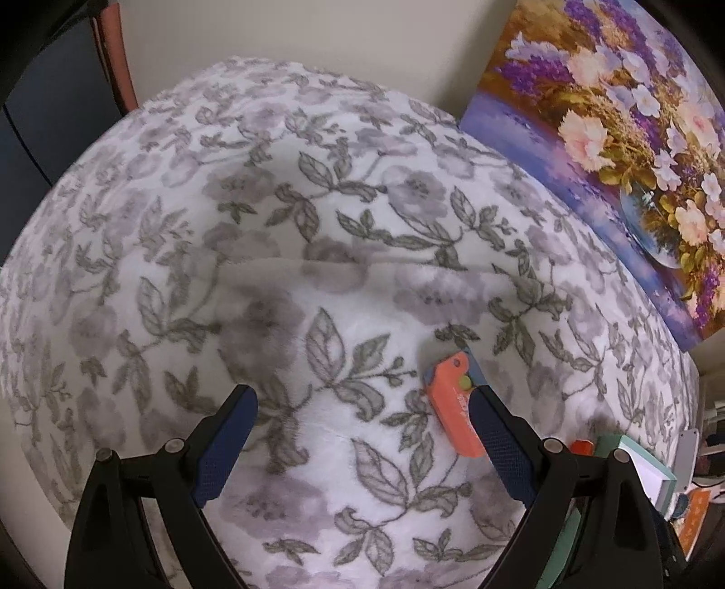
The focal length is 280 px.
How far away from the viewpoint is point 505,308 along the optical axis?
0.212 meters

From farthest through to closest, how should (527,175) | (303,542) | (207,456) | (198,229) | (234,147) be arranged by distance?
(527,175) → (234,147) → (198,229) → (303,542) → (207,456)

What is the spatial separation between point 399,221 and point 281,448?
0.648ft

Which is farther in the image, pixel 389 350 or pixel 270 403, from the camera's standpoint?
pixel 389 350

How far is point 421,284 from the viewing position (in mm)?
201

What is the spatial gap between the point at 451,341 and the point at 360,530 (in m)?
0.150

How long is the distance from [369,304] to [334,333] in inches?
1.28

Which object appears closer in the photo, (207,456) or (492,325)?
(207,456)

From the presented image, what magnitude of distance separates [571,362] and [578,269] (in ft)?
0.376

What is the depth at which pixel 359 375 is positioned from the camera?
181 mm

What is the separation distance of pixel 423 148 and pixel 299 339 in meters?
0.247

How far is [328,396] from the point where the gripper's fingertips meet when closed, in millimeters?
52

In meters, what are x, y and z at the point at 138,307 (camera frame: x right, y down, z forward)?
(-0.179, -0.003, 0.171)

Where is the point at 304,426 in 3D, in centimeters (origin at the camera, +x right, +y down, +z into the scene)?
(-3.6, 7.3, 16.5)

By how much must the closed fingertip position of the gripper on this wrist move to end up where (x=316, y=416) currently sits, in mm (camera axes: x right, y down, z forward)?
(-29, 32, 37)

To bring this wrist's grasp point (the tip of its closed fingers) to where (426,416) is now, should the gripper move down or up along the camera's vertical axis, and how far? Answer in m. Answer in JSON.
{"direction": "down", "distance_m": 0.037}

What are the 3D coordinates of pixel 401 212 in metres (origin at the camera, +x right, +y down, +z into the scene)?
(0.035, -0.086, 0.231)

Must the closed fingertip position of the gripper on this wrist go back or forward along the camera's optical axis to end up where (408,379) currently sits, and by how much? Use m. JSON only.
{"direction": "forward", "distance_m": 0.053}

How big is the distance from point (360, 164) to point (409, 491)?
0.283m

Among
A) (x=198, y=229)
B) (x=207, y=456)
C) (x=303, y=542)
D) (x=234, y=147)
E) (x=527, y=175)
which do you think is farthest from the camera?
(x=527, y=175)

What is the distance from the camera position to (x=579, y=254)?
25.3 cm

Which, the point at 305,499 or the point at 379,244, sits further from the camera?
the point at 379,244

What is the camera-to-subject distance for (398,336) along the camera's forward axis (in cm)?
19.3

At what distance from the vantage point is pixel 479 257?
226mm

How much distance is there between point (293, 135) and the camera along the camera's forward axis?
25.3cm

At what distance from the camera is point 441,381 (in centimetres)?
16.5

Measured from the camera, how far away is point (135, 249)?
0.609 ft
